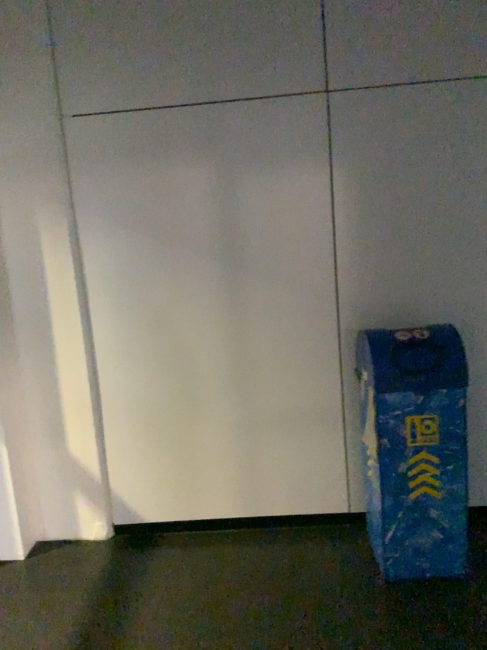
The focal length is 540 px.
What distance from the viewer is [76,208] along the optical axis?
8.56 feet

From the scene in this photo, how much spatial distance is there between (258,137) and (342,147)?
394 mm

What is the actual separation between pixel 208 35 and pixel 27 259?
1.36 metres

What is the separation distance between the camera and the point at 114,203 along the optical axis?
8.55 ft

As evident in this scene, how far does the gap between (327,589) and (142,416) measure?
1191mm

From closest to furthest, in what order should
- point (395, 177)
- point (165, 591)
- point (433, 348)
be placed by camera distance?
point (433, 348), point (165, 591), point (395, 177)

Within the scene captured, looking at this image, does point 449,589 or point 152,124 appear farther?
point 152,124

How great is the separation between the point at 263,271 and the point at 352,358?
597mm

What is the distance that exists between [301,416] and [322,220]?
0.98m

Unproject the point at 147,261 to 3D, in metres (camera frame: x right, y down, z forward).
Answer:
(-0.47, -0.28, 2.65)

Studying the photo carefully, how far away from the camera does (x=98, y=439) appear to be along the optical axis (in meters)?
2.79

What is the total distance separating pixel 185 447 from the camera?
9.14 ft

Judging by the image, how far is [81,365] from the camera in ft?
8.93

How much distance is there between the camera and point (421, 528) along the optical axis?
2287 mm

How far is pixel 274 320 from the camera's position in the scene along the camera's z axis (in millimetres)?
2666

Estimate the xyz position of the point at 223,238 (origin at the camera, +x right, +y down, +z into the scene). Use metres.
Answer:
(-0.09, -0.38, 2.62)

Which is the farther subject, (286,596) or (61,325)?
(61,325)

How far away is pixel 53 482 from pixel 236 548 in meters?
1.01

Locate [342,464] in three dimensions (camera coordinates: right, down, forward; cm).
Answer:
(51, 75, 276)

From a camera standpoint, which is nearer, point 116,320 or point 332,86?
point 332,86

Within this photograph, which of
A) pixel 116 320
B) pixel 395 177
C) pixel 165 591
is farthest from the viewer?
pixel 116 320

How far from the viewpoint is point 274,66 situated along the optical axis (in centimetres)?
248

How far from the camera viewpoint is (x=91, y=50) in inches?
98.6
